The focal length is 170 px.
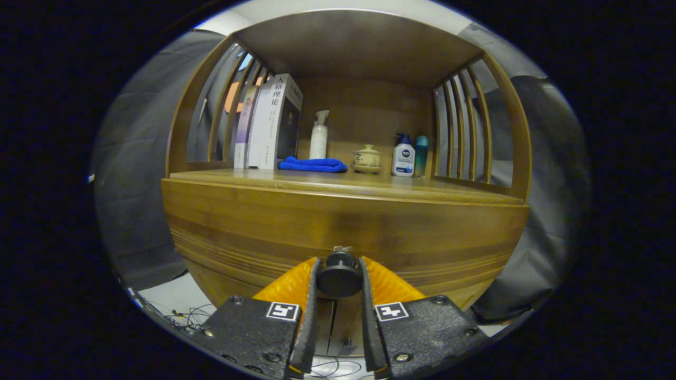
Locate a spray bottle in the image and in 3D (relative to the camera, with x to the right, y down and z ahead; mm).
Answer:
(318,136), at (-64, -172, 427)

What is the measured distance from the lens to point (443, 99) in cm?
37.1

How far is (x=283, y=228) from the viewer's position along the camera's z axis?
0.461ft

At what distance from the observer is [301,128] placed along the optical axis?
470 mm

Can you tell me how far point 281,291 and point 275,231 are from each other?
69 millimetres

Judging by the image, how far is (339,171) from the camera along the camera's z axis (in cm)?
34.5

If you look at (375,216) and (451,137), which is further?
(451,137)

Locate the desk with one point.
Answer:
[338, 183]

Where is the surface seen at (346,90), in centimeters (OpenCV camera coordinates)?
(1.1, -37.0, 44.3)

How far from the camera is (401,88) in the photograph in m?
0.431

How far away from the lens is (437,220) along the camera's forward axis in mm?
133

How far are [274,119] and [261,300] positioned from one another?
0.359m

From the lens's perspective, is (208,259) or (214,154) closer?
(208,259)

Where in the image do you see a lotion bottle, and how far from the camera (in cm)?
(403, 155), 43.7 cm

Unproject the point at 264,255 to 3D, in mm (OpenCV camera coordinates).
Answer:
(-78, 71, 145)

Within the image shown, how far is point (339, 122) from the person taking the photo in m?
0.464

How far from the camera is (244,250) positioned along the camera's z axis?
0.478 feet

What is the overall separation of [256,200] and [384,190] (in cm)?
11.3

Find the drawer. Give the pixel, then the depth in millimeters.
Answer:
(338, 232), 139 millimeters

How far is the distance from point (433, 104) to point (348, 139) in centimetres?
32.3

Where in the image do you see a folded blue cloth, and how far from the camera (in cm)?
(312, 164), 34.7 cm

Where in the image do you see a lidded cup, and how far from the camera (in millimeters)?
[367, 158], 400 millimeters
